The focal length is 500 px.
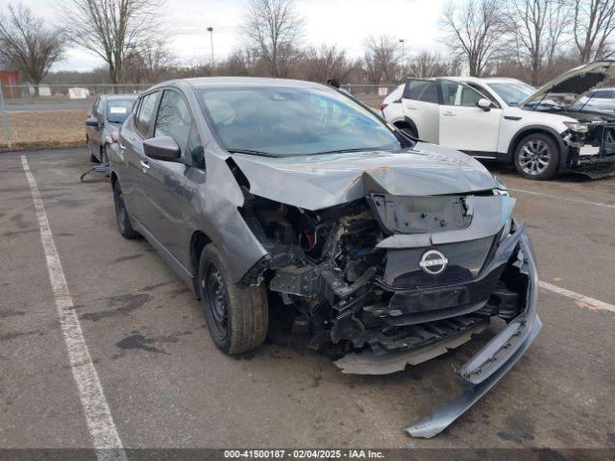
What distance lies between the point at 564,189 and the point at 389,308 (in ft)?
23.3

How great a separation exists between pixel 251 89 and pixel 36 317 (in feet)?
8.11

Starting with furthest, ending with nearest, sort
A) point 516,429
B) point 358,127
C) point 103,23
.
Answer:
point 103,23, point 358,127, point 516,429

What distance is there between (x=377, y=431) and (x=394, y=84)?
115 feet

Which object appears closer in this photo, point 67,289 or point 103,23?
point 67,289

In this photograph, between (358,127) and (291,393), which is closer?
(291,393)

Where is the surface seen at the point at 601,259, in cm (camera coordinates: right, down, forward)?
(298, 30, 508)

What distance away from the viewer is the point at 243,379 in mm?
3029

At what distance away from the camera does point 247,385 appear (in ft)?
9.76

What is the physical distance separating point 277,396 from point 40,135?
17489 mm

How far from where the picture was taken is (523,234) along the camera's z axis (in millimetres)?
3234

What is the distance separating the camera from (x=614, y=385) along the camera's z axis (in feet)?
9.66

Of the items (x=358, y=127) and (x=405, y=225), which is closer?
(x=405, y=225)

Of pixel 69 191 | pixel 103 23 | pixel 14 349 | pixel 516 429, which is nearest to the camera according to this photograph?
pixel 516 429

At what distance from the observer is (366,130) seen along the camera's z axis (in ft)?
13.5

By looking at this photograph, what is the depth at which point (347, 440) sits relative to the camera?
8.25 ft

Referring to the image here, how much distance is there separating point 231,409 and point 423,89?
31.1 ft

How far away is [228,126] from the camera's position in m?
3.59

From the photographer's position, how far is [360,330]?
8.97 feet

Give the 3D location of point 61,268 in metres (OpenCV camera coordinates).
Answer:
(-2.46, 0.38, 5.00)

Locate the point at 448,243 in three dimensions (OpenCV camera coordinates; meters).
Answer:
(0.75, 0.07, 2.68)

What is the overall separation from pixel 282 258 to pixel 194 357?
1.00 metres

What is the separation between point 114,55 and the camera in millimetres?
27625
